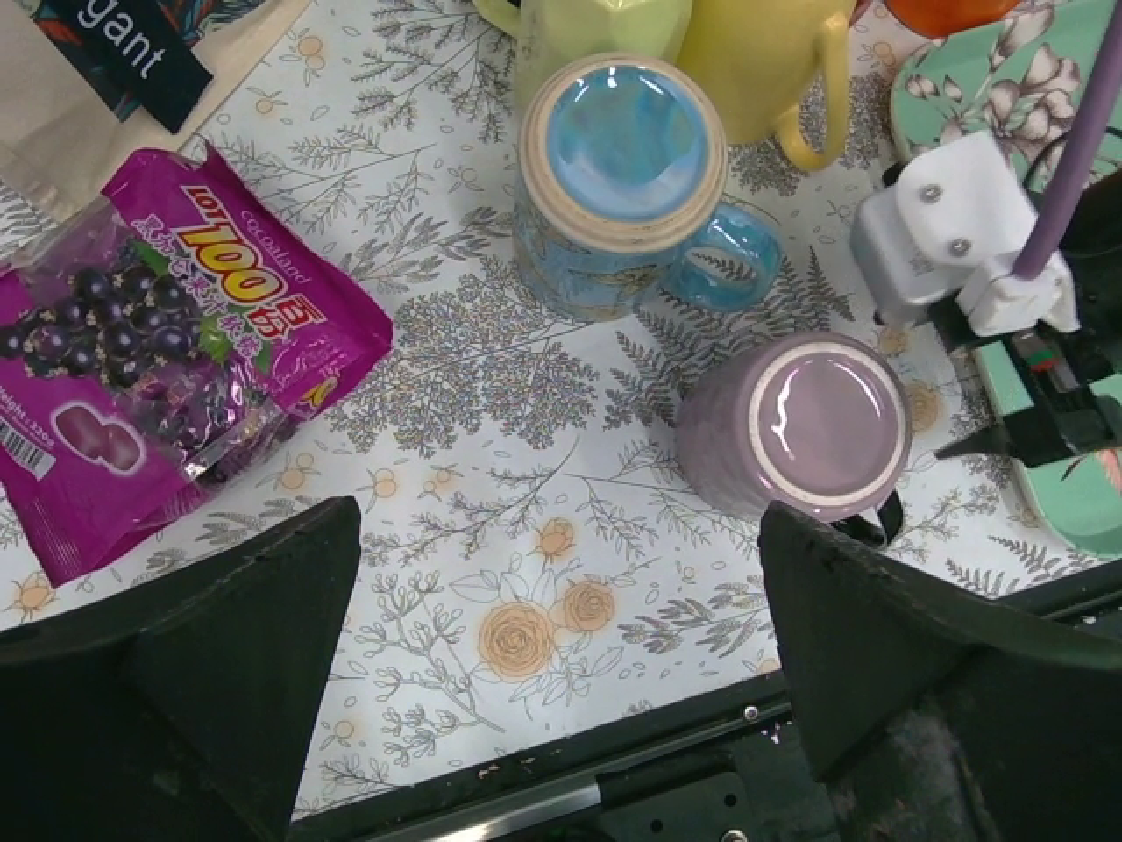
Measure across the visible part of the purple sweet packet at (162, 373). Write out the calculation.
Actual span ≈ 12.6 cm
Edge pixels: (54, 232), (238, 473)
Apparent span = sqrt((238 - 54)^2 + (473 - 232)^2) = 303 px
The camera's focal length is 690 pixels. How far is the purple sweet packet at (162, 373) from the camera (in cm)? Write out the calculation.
Depth = focal length * actual span / apparent span = 690 * 12.6 / 303 = 28.7 cm
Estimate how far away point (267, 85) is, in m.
0.37
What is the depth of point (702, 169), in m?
0.26
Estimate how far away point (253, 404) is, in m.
0.29
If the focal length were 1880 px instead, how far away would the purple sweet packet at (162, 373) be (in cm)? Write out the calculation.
Depth = focal length * actual span / apparent span = 1880 * 12.6 / 303 = 78.2 cm
